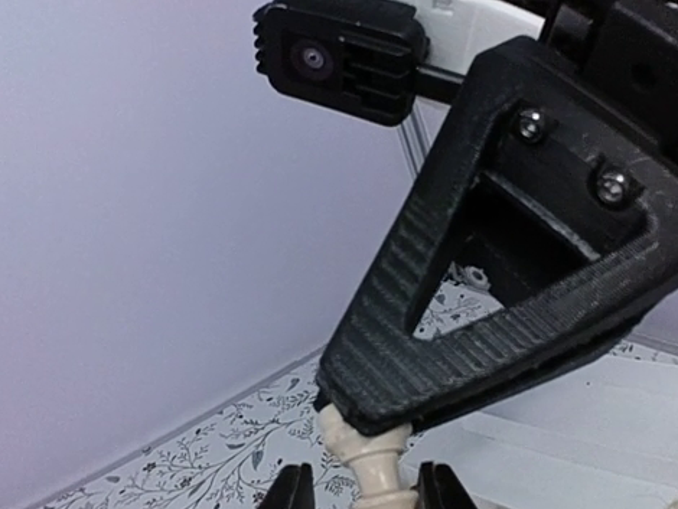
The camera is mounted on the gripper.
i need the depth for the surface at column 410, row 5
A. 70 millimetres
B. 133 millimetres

B.

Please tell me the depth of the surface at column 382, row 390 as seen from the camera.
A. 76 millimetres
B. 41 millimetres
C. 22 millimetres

A.

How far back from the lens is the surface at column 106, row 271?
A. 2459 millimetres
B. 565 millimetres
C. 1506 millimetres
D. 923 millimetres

B.

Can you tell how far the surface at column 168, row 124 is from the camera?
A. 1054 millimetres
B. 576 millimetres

B.

